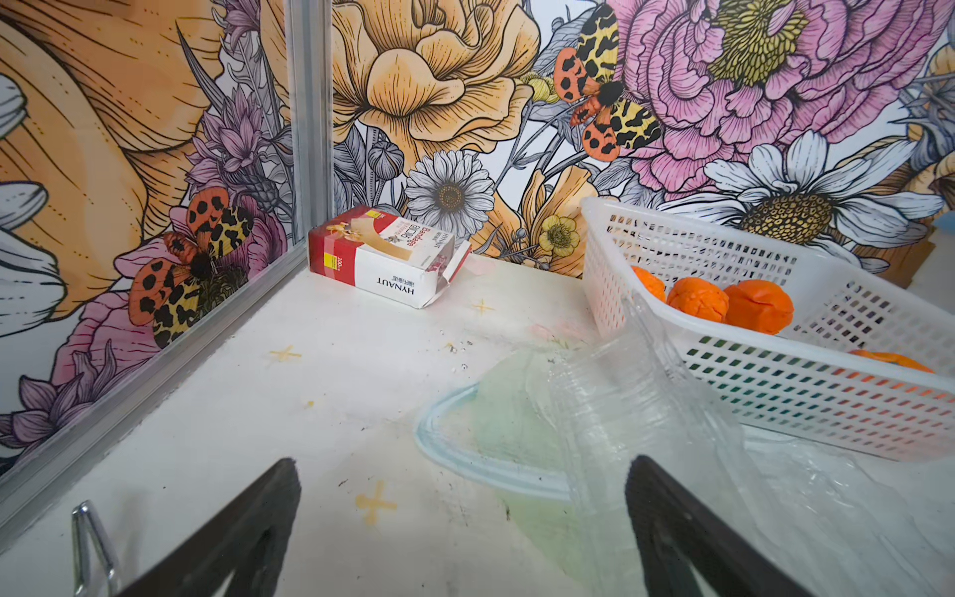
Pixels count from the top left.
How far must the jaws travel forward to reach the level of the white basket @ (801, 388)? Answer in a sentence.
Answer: For the fingertips to be even with the white basket, the arm must advance 13.1 centimeters.
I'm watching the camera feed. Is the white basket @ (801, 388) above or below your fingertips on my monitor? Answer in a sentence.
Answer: The white basket @ (801, 388) appears above the fingertips in the photo.
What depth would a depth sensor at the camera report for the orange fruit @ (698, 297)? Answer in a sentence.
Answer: The picture puts the orange fruit @ (698, 297) at a depth of 35.7 centimeters.
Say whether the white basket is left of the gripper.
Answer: no
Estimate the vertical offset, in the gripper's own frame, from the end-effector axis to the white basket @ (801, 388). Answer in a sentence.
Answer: The gripper's vertical error to the white basket @ (801, 388), expressed in its own frame, is 8.9 centimeters down.
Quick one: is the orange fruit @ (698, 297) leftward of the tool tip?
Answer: no
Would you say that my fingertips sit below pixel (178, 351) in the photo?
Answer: Yes.
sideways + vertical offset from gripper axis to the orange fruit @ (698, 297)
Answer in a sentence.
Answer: Aligning the claw with the orange fruit @ (698, 297) in the gripper's frame takes 24.6 centimeters right and 8.0 centimeters down.
